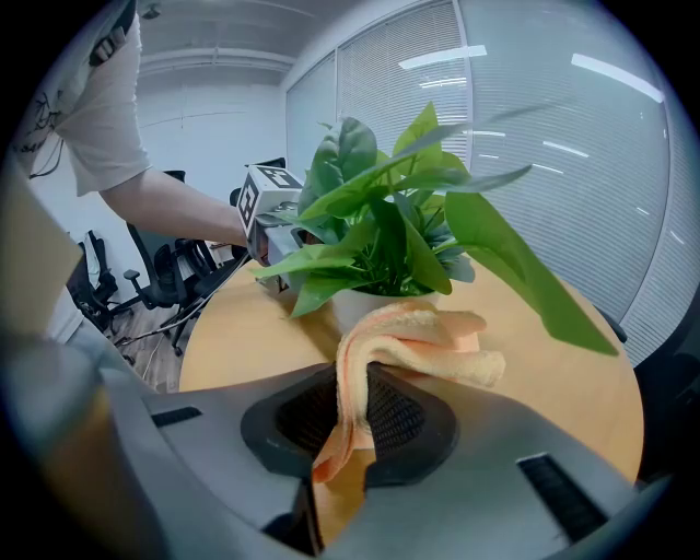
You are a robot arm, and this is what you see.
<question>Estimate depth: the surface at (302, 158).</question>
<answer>1.64 metres</answer>
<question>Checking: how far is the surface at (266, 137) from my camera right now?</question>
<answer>1.67 metres</answer>
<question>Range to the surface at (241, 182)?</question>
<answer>1.78 metres</answer>
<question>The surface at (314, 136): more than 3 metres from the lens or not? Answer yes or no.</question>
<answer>no</answer>
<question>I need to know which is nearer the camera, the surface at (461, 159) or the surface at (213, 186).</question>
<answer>the surface at (461, 159)</answer>
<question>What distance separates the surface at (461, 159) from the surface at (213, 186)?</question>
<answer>2.65 metres</answer>
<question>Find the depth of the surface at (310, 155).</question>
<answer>1.53 metres</answer>
